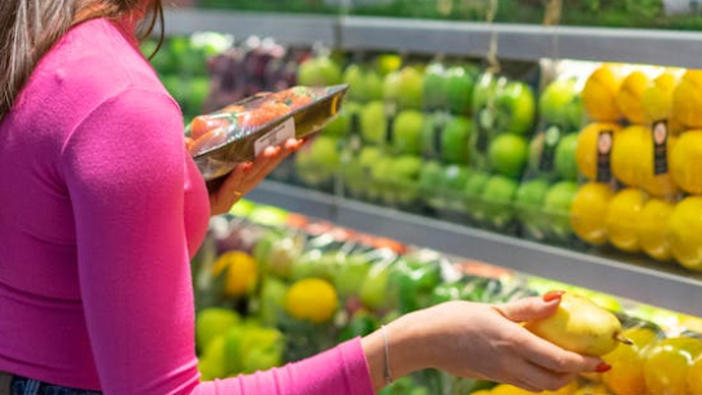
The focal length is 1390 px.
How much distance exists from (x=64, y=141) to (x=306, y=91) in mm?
751

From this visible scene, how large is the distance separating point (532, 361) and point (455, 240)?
130cm

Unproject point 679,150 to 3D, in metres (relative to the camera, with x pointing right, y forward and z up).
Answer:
(0.56, 2.36, 0.08)

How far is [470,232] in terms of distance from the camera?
2.72 metres

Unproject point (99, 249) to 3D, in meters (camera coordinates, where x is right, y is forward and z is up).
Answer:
(-0.24, 1.35, -0.05)

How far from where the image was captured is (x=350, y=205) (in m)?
3.14

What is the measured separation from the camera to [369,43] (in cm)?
320

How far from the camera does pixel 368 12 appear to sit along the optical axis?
3.23m

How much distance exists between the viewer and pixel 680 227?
89.8 inches

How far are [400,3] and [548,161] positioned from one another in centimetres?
57

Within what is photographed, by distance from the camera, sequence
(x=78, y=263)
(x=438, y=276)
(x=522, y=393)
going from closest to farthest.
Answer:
(x=78, y=263)
(x=522, y=393)
(x=438, y=276)

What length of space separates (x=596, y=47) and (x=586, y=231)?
33cm

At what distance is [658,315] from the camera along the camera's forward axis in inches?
96.6

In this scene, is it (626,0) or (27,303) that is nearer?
(27,303)

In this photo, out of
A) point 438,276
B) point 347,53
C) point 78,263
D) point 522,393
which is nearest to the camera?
point 78,263

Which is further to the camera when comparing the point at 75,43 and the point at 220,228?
the point at 220,228

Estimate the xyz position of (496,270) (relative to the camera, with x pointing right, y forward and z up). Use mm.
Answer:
(312, 2983, -156)

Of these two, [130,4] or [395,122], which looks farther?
[395,122]

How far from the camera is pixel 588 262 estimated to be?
240 cm

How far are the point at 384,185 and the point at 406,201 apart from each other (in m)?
0.08

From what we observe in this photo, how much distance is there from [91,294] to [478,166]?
66.4 inches

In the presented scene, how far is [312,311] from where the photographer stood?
322cm

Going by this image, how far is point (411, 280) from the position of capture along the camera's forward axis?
9.68 ft
